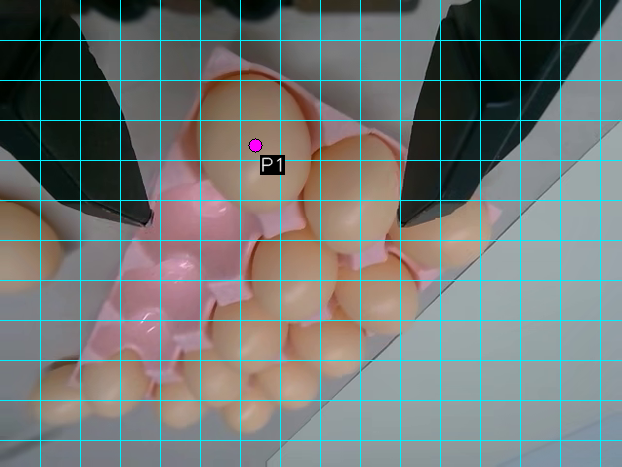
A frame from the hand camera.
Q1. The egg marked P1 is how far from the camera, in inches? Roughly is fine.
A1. 5 inches

